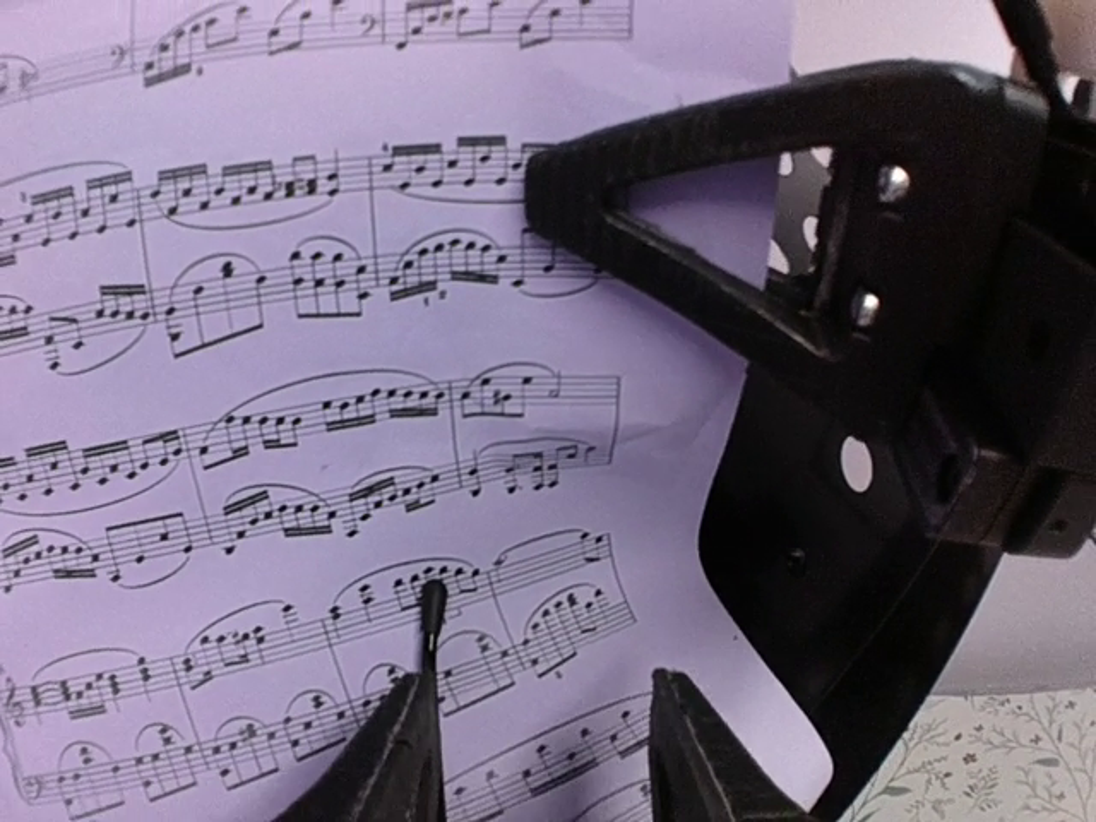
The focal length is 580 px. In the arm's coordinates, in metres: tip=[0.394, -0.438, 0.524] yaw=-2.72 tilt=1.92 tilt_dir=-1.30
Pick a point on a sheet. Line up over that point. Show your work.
Sheet: pixel (305, 381)
Going straight down, the gripper lands at: (544, 698)
Offset right in the picture: about -0.020 m
Offset up in the picture: about 0.012 m
Picture right, in the arm's axes = (cos(yaw), sin(yaw)) = (cos(-2.72), sin(-2.72)) = (-0.912, -0.409)
Picture up, in the arm's axes = (-sin(yaw), cos(yaw)) = (0.409, -0.912)
Move = offset right * picture right + offset up * picture up = -0.020 * (-0.912, -0.409) + 0.012 * (0.409, -0.912) = (0.023, -0.003) m
Goal = tip + move = (0.394, -0.438) + (0.023, -0.003) = (0.417, -0.441) m
Length of the move = sqrt(0.023^2 + (-0.003)^2) = 0.023 m
Lined up before the move (within 0.02 m)? 0.023 >= 0.02, so no
